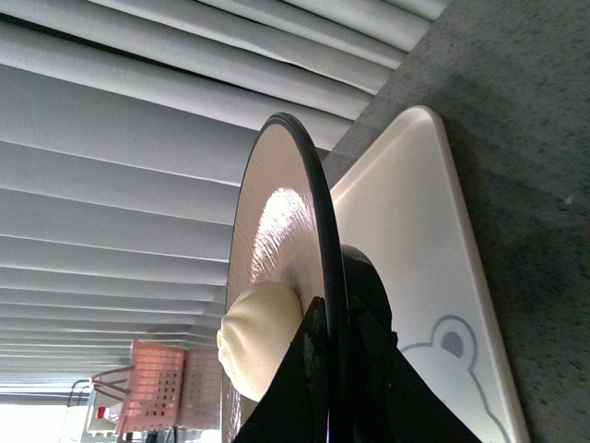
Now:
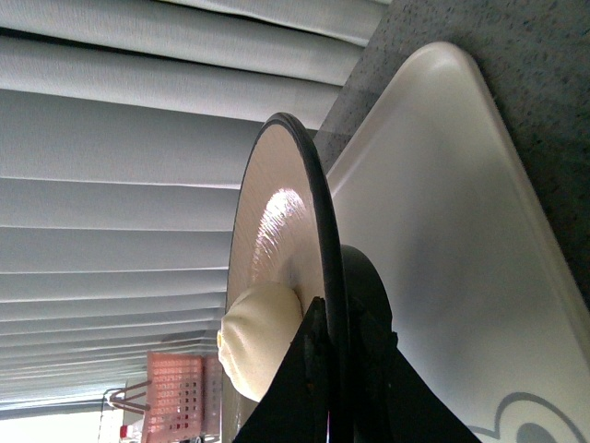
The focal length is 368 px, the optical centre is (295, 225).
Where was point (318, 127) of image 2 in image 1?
[330, 149]
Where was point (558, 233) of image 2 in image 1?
[475, 226]
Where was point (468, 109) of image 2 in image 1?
[435, 150]
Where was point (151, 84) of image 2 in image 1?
[213, 101]
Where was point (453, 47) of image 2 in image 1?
[430, 110]
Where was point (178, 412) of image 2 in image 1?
[156, 399]
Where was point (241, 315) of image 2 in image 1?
moved
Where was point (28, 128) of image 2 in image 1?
[105, 121]
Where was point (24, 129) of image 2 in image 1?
[102, 121]
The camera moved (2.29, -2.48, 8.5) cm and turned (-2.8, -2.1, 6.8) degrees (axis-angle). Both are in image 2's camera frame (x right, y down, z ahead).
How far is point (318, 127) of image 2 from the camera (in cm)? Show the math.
Match in image 1: (330, 149)
Lens distortion: small
Without the rotation = (330, 149) rotated by (2.8, 2.1, -6.8) degrees = (334, 125)
Parallax in x = 334 − 318 = 16 px
Pixels from centre = 334 − 295 = 39 px
Depth = (focal length × move right − pixels from centre × move ahead) / parallax = (368 × 2.29 − 39 × 8.5) / 16 = (842.72 − 331.5) / 16 = 511.22 / 16 = 32.0 cm
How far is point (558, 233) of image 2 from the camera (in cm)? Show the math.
Match in image 1: (475, 226)
Lens distortion: small
Without the rotation = (475, 226) rotated by (2.8, 2.1, -6.8) degrees = (490, 185)
Parallax in x = 490 − 558 = -68 px
Pixels from centre = 490 − 295 = 195 px
Depth = (focal length × move right − pixels from centre × move ahead) / parallax = (368 × 2.29 − 195 × 8.5) / (-68) = (842.72 − 1657.5) / (-68) = -814.78 / (-68) = 12.0 cm
